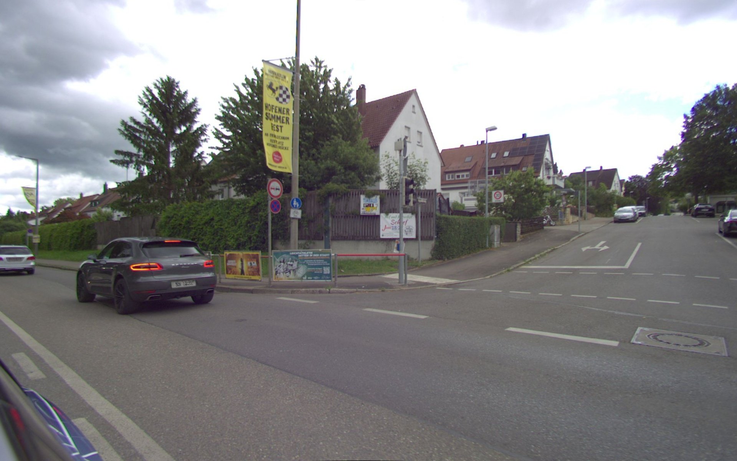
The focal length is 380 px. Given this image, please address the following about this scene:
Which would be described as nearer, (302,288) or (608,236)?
(302,288)

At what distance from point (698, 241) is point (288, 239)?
19.0 metres

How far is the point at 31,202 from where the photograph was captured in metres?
43.8

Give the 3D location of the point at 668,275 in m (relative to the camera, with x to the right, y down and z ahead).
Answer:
(8.05, 1.18, 10.08)

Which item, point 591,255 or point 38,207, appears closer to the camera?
point 591,255

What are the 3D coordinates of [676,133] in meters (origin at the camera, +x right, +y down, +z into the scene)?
(50.06, -14.84, 61.04)

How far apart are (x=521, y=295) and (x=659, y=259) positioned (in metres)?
7.64

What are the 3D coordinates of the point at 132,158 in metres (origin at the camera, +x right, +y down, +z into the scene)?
(-19.47, -5.79, 32.34)

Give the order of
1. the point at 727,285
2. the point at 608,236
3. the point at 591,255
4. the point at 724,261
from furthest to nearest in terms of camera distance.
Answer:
1. the point at 608,236
2. the point at 591,255
3. the point at 724,261
4. the point at 727,285

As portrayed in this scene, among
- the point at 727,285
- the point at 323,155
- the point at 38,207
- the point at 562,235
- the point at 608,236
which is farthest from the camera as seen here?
the point at 38,207

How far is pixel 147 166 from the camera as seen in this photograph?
29.5m

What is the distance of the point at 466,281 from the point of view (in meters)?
11.8

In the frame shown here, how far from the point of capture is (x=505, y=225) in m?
21.2

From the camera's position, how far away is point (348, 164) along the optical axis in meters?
20.2

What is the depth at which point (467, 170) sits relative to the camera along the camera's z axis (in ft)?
173

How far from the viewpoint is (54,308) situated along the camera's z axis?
341 inches

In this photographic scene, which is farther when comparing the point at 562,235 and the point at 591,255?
the point at 562,235

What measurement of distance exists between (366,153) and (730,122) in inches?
2399

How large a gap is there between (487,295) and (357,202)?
7.97 m

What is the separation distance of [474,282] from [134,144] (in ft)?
97.6

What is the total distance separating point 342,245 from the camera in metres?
16.1

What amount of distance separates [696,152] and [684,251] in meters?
56.5

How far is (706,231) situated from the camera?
2269 cm
